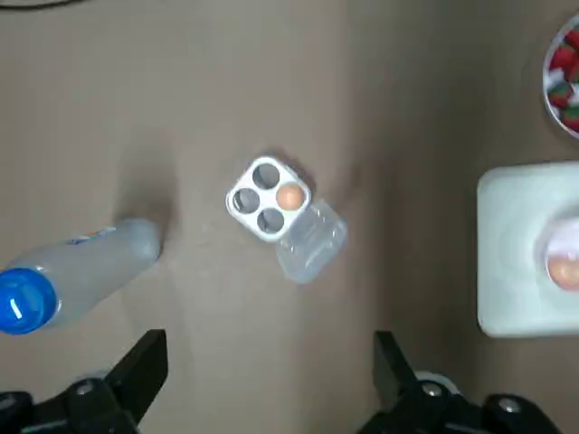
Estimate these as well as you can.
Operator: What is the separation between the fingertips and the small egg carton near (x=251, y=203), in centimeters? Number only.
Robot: 38.7
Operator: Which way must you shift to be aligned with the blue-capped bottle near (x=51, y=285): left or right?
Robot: left
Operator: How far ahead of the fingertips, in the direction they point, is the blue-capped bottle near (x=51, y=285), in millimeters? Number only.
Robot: 172
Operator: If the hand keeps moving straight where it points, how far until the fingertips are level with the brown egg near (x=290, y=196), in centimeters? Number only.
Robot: 34.4
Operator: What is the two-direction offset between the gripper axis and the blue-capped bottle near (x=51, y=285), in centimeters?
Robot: left 22.6; down 3.3
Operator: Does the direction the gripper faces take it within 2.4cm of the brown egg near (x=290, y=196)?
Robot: no
